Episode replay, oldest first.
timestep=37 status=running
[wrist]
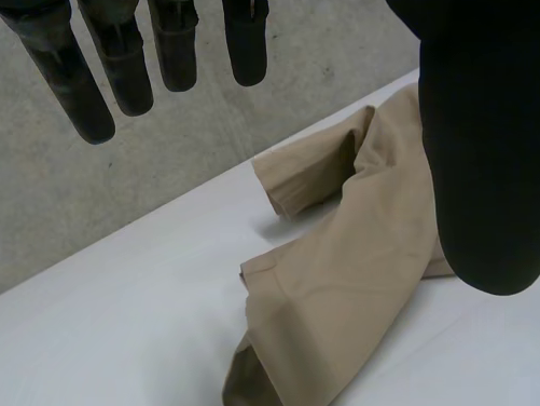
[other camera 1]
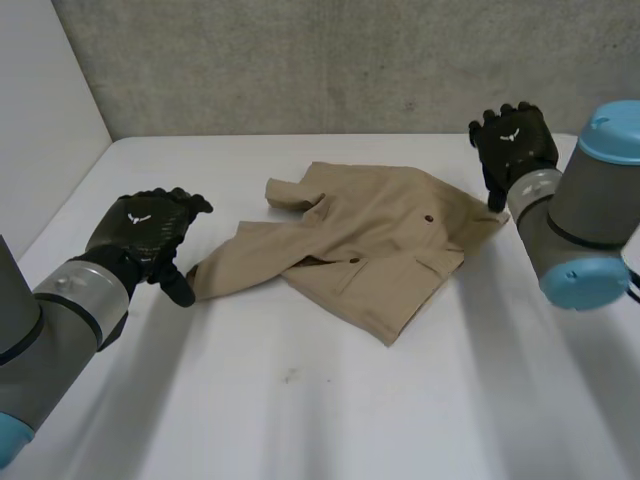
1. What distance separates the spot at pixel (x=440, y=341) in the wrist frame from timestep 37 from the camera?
~25.3 cm
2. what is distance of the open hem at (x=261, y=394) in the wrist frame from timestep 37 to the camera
~26.1 cm
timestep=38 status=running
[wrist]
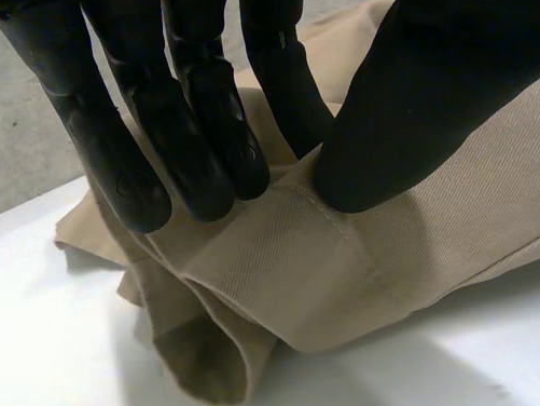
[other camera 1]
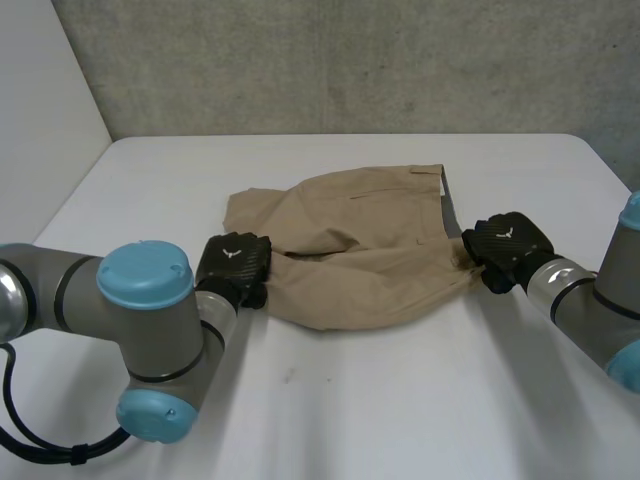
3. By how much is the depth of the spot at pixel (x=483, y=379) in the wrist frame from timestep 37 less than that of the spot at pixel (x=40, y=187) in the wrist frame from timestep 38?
36.9 cm
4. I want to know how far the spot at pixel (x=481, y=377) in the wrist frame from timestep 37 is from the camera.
~22.3 cm
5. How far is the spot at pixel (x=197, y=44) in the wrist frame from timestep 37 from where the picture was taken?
~68.9 cm
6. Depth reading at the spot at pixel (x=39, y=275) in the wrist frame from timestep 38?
~29.4 cm
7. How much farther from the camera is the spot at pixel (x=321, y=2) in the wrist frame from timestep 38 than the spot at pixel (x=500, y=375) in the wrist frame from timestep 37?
49.6 cm
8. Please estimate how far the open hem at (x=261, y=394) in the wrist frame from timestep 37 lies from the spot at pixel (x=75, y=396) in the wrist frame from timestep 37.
~17.8 cm
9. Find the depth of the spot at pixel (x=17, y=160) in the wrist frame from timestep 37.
~61.8 cm
